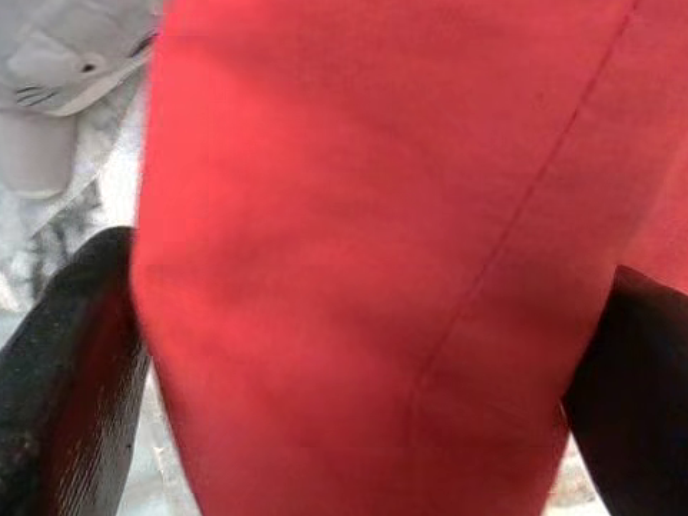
1. Need depth of point <223, 102> from the camera. (in cm) A rough figure will do. Say it as you would aloud.
seven centimetres
2. Need depth of point <505, 10> from the camera. (in cm) A rough figure will do. Say it as you would aloud.
seven centimetres
3. Need depth of point <538, 466> from the camera. (in cm) A rough figure will do. Say it as you would aloud.
eight centimetres
